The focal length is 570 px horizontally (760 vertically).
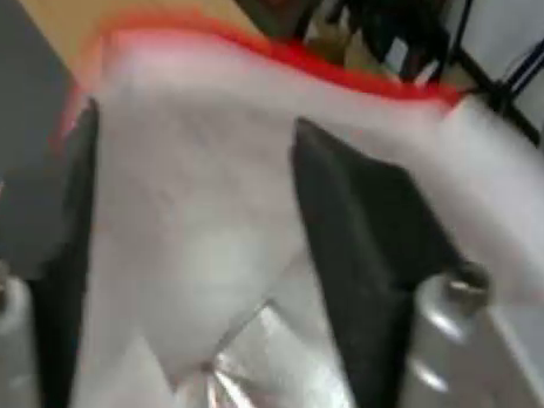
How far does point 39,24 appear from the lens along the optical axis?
1.838 ft

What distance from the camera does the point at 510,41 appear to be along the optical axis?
2702 mm

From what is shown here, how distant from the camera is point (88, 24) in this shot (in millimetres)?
599

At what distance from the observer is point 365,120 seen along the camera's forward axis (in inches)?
8.51

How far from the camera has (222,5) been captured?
742 millimetres

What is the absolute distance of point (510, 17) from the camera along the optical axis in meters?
2.666
